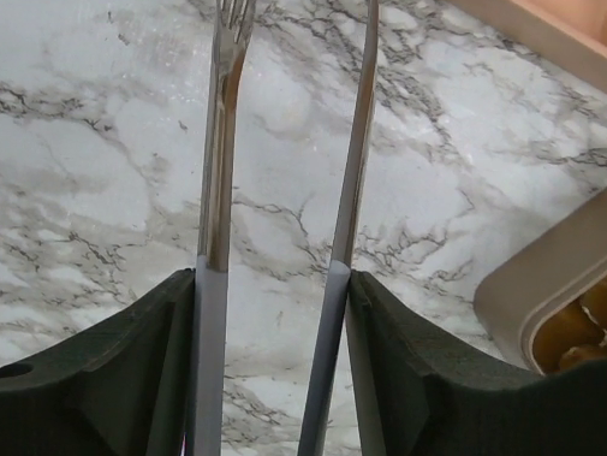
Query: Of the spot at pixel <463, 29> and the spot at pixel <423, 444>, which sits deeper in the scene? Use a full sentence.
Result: Checking the spot at pixel <463, 29> against the spot at pixel <423, 444>, the farther from the camera turns out to be the spot at pixel <463, 29>.
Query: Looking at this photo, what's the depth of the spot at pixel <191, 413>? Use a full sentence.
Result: The spot at pixel <191, 413> lies at roughly 0.125 meters from the camera.
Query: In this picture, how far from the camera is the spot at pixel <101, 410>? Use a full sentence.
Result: From the lens, the spot at pixel <101, 410> is about 0.072 meters away.
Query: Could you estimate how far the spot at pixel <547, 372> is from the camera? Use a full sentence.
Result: Measured from the camera, the spot at pixel <547, 372> is 0.280 meters away.
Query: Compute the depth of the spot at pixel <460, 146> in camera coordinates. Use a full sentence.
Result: Seen from the camera, the spot at pixel <460, 146> lies at a depth of 0.288 meters.
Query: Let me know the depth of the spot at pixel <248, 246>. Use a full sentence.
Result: From the viewpoint of this photo, the spot at pixel <248, 246> is 0.286 meters away.
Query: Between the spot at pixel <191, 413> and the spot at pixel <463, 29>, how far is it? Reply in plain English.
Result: Straight-line distance, the spot at pixel <463, 29> to the spot at pixel <191, 413>: 0.251 meters.
